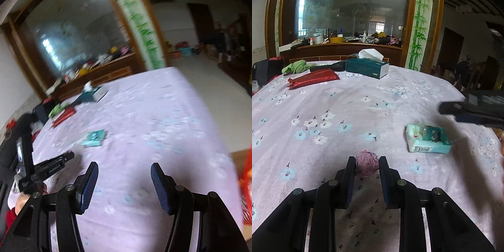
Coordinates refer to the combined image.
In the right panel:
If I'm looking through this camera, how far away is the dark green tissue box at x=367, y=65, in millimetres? 380 millimetres
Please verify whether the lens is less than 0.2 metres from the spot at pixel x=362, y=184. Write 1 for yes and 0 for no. 1
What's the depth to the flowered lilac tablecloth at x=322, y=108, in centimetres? 23.2 centimetres
